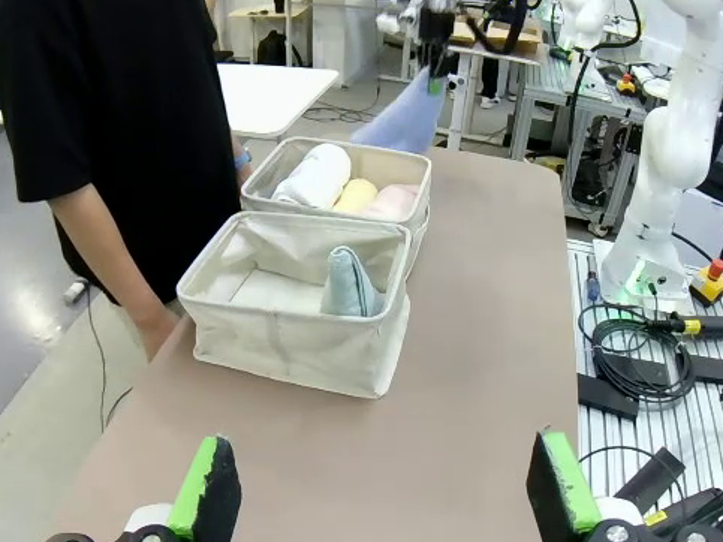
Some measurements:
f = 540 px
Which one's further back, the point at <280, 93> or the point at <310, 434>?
the point at <280, 93>
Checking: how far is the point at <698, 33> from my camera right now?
about 0.74 metres
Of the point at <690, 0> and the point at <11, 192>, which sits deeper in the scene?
the point at <11, 192>
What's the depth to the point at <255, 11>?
about 3.95 metres
